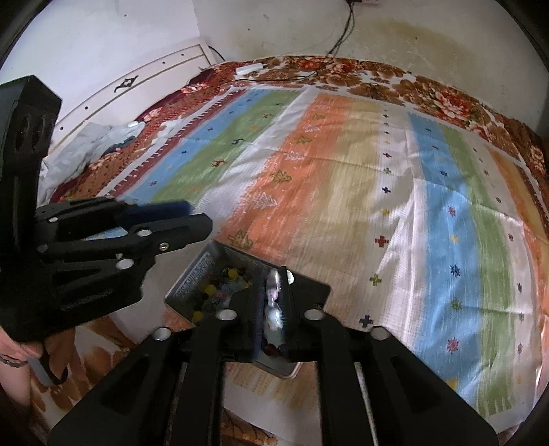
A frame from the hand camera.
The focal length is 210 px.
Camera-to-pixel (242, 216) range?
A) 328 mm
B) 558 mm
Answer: A) 328 mm
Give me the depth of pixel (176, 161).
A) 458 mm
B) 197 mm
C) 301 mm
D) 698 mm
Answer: A) 458 mm
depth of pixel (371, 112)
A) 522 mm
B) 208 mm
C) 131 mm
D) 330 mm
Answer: A) 522 mm
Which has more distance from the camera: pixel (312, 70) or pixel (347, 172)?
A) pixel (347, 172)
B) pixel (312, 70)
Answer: B) pixel (312, 70)
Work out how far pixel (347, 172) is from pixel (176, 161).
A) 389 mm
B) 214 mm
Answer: A) 389 mm
